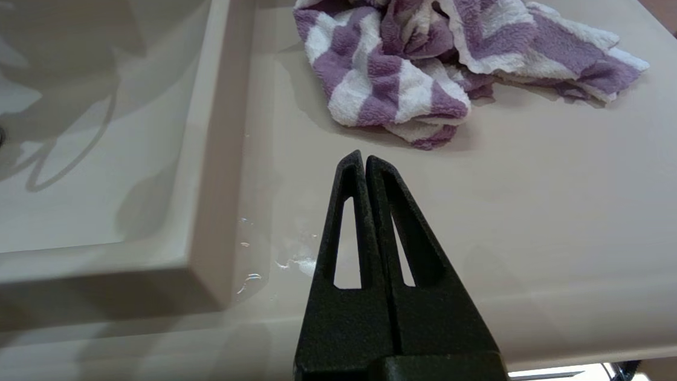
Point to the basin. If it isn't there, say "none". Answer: (71,115)
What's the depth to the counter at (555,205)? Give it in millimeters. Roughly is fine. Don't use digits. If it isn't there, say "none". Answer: Two hundred forty-three millimetres.
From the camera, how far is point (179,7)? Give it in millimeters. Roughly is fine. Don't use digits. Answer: Three hundred seventy-nine millimetres.
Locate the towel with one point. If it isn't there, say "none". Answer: (435,48)
